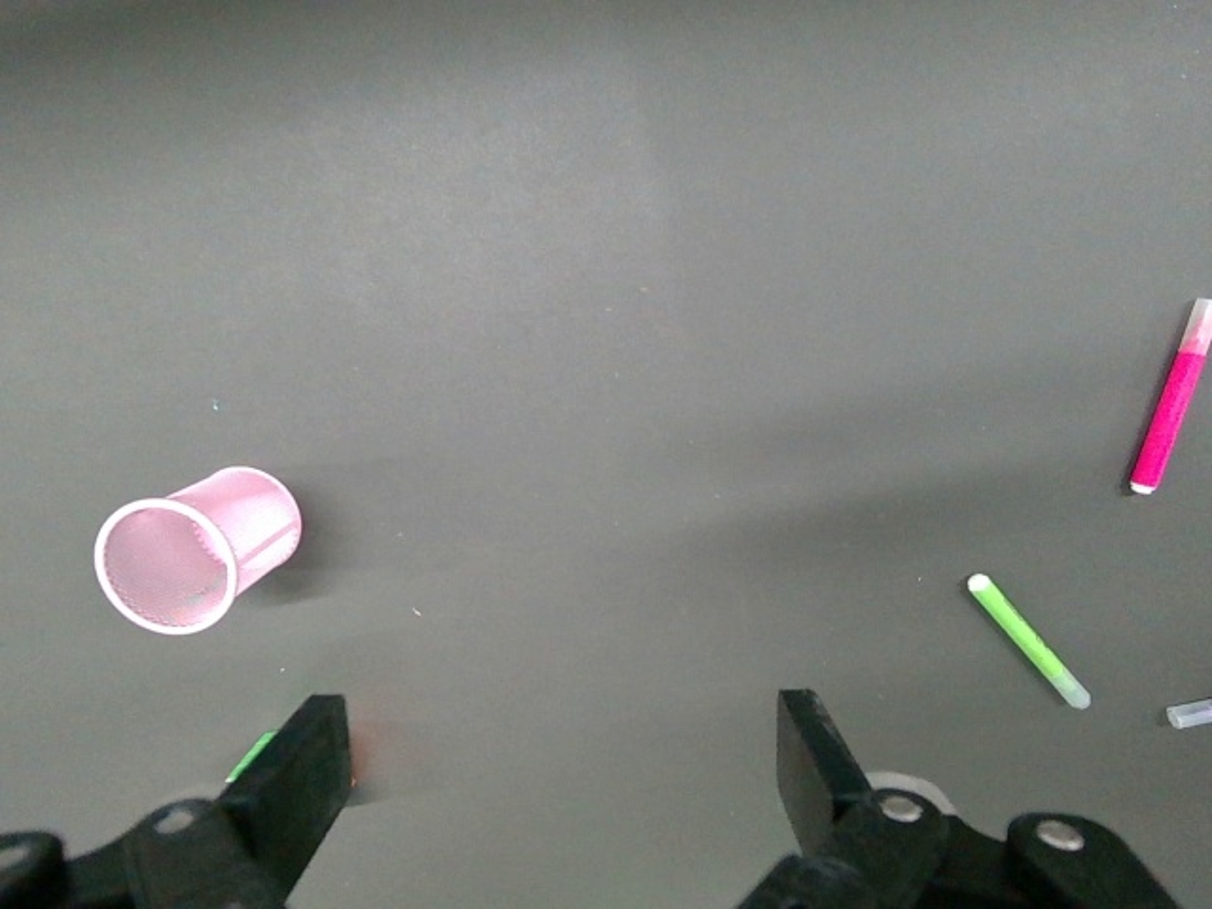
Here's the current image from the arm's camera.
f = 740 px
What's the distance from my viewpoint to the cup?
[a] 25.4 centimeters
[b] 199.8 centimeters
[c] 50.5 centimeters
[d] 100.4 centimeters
[c] 50.5 centimeters

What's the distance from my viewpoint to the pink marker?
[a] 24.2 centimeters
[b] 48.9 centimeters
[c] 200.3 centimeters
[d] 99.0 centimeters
[b] 48.9 centimeters

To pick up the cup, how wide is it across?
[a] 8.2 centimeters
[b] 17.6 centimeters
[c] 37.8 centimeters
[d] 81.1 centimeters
[a] 8.2 centimeters

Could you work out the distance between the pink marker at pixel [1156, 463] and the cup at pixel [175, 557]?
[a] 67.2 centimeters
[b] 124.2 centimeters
[a] 67.2 centimeters

